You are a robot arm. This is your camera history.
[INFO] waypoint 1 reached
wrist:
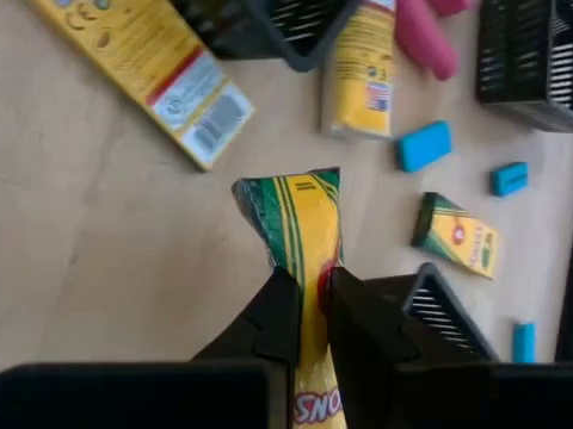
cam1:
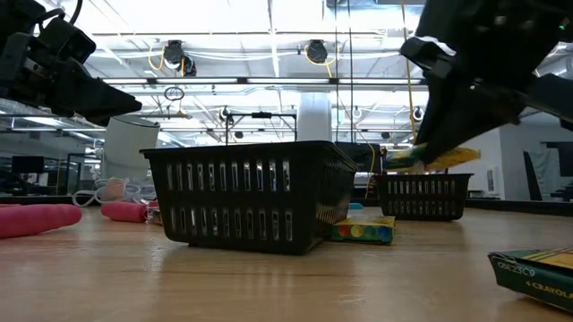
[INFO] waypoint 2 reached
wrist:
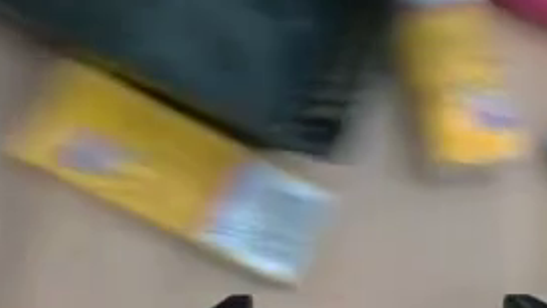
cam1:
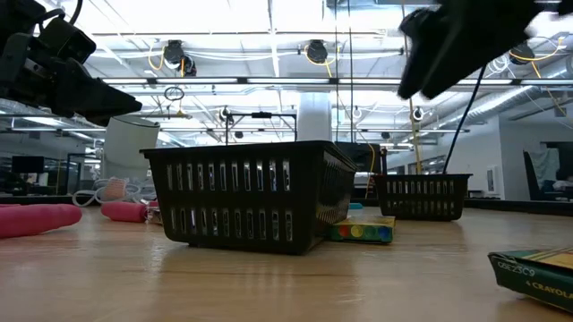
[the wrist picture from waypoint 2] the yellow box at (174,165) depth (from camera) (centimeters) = 22.3
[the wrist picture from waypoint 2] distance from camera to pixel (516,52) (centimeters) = 27.4
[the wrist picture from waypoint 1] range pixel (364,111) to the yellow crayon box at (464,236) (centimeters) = 13.2
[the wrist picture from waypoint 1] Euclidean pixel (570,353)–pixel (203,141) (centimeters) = 46.3
